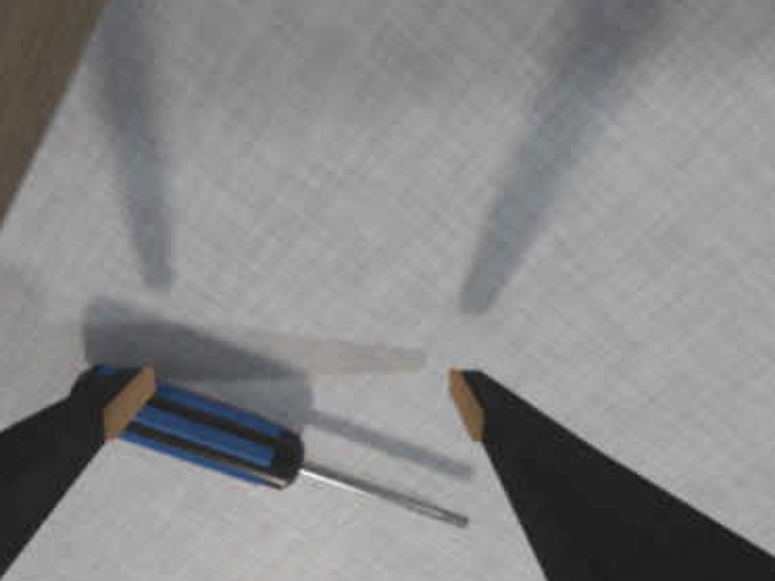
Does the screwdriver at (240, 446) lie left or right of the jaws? left
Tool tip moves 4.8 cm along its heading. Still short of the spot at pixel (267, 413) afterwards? no
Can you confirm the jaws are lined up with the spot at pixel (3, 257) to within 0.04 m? no
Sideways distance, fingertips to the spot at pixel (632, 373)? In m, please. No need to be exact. right 0.10 m
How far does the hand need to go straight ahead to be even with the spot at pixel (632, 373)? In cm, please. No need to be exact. 1 cm
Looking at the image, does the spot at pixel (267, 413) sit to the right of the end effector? no
